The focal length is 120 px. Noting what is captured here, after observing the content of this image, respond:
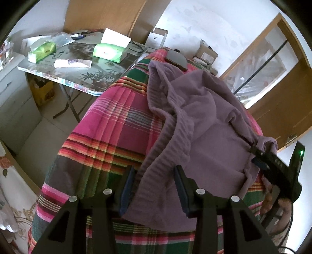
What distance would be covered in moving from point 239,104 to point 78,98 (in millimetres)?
1065

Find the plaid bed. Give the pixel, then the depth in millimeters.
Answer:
(121, 125), 147 millimeters

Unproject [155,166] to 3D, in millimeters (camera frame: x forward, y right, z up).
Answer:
(119, 1, -29)

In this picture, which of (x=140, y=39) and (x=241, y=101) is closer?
(x=140, y=39)

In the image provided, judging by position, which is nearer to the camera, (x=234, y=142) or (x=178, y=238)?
(x=178, y=238)

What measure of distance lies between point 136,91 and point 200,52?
1.19 m

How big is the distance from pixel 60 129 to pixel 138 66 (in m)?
0.85

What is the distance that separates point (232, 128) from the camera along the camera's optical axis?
0.26 meters

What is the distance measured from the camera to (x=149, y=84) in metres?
0.20

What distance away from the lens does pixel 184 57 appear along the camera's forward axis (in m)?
0.39

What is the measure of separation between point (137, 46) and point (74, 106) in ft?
2.10

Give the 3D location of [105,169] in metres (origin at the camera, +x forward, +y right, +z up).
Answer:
(0.116, -0.052, -0.035)

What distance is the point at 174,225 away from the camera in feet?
0.37

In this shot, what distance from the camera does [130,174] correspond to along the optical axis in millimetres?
104

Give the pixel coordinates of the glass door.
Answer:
[259, 64]

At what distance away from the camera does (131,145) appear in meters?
0.14

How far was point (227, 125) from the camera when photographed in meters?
0.26

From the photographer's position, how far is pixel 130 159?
0.438 ft

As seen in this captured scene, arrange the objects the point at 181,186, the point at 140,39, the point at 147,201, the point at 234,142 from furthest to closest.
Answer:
the point at 140,39 → the point at 234,142 → the point at 147,201 → the point at 181,186
